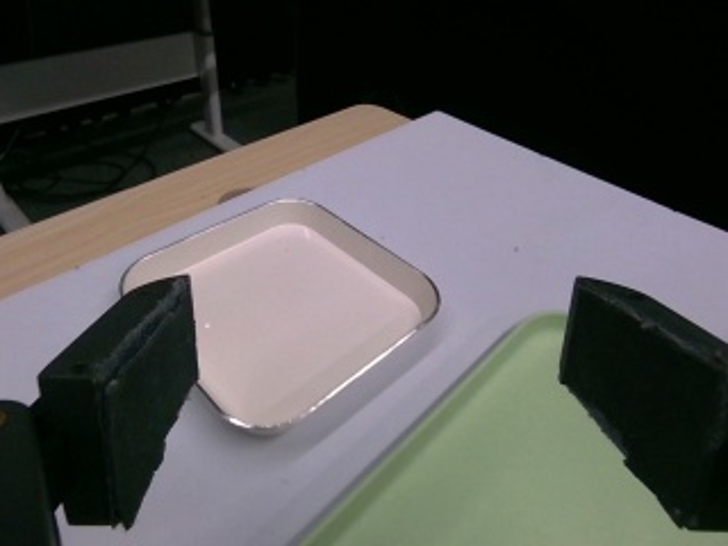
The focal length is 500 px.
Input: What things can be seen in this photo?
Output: A cream square tray with a metallic rim, a light green tray, a pale tabletop with a wooden surface beside it, dark gripper fingers, and a light-coloured frame and some cables in the background.
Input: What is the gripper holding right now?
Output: Nothing, it's open and empty.
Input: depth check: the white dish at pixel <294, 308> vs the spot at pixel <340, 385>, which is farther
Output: white dish at pixel <294, 308>
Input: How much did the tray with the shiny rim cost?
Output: The photo doesn't show what it cost, so I can't tell.
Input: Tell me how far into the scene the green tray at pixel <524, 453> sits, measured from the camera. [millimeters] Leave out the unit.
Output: 245
